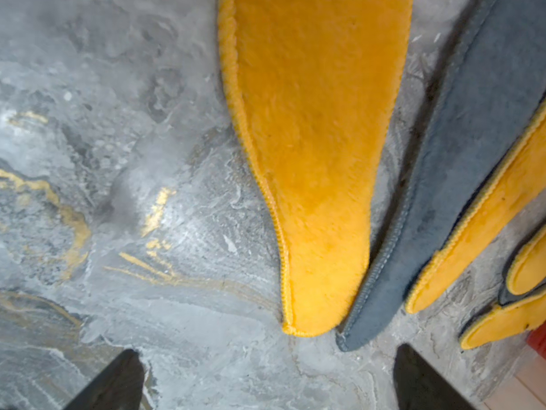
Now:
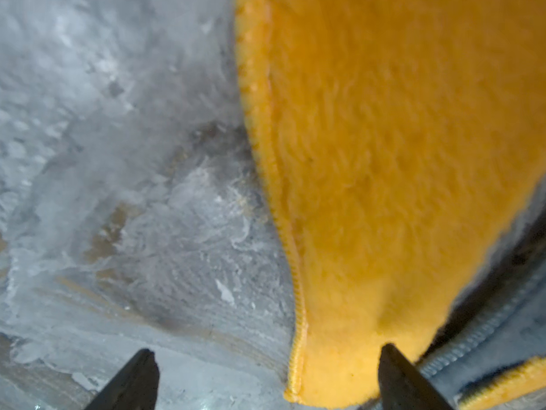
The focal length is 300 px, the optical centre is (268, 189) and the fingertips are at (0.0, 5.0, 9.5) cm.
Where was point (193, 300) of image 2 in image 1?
[210, 255]
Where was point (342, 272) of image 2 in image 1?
[300, 204]
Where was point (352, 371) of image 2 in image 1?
[325, 291]
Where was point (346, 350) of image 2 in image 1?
[316, 270]
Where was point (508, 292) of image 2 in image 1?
[400, 203]
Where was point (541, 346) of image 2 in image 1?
[435, 241]
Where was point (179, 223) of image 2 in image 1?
[198, 196]
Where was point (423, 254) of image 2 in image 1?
[340, 181]
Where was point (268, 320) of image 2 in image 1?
[261, 264]
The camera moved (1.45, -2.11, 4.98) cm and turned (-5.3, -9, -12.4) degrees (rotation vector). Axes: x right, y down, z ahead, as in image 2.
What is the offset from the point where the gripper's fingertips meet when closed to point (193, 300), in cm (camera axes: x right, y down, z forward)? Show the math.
In image 1: (210, 255)
Lens distortion: small
Corrected for the turn = (210, 255) rotated by (5.3, 9, 12.4) degrees = (249, 217)
Disparity in y = 217 - 300 = -83 px
Pixels from centre = 217 - 189 = 28 px
Depth = (focal length · move down - pixels from centre · move ahead) / disparity = (300 · (-2.11) - 28 · 4.98) / (-83) = (-633 - 139.44) / (-83) = -772.44 / (-83) = 9.3 cm
Right of the camera ≈ -2.3 cm
Down from the camera ≈ 3.2 cm
From the fingertips = (right, down, depth) - fingertips = (-2.3, 3.2, 9.3) - (0.0, 5.0, 9.5) = (-2.3, -1.8, -0.2) cm
Is that point where the fingertips would close? maybe
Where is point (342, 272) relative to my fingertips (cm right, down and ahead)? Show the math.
In image 1: (300, 204)
Lens distortion: small
Corrected for the turn = (300, 204) rotated by (5.3, 9, 12.4) degrees = (347, 188)
Disparity in y = 188 - 272 = -84 px
Pixels from centre = 188 - 189 = -1 px
Depth = (focal length · move down - pixels from centre · move ahead) / disparity = (300 · (-2.11) - (-1) · 4.98) / (-84) = (-633 - (-4.98)) / (-84) = -628.02 / (-84) = 7.5 cm
Right of the camera ≈ 1.8 cm
Down from the camera ≈ 1.9 cm
From the fingertips = (right, down, depth) - fingertips = (1.8, 1.9, 7.5) - (0.0, 5.0, 9.5) = (1.8, -3.1, -2.0) cm
Is that point where the fingertips would close? no
